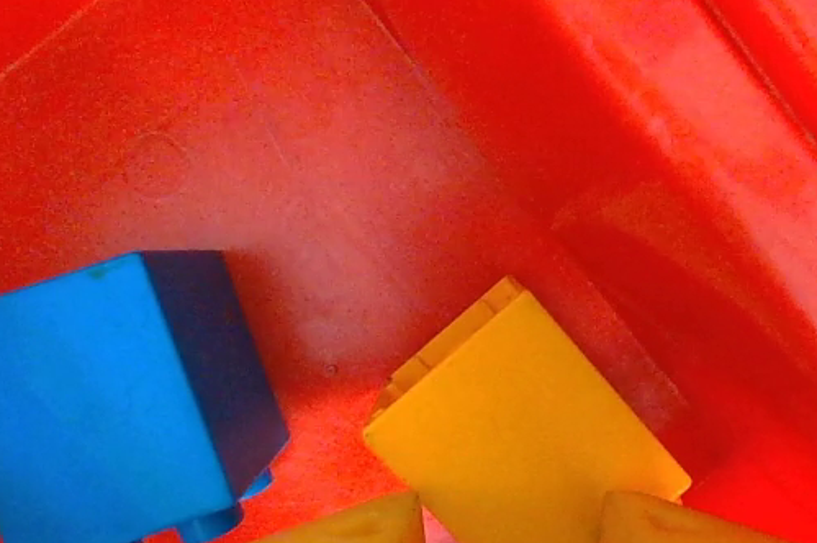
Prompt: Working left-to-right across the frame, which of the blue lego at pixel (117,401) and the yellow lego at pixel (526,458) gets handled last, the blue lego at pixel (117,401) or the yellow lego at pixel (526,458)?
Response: The yellow lego.

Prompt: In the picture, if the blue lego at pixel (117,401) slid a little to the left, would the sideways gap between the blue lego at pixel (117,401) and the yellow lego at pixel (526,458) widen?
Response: Yes.

